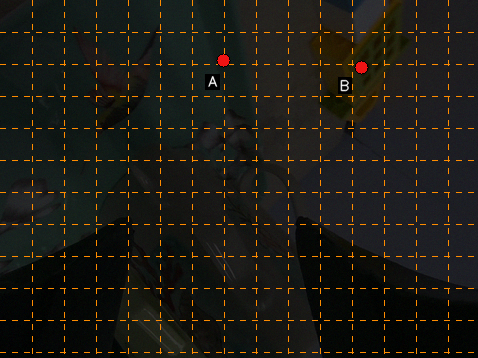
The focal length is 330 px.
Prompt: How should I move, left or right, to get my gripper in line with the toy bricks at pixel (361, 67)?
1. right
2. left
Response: 1

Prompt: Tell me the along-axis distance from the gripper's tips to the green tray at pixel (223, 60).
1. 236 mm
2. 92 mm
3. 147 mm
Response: 2

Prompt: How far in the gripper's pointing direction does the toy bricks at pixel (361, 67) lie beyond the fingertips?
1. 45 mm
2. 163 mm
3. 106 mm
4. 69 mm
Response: 2

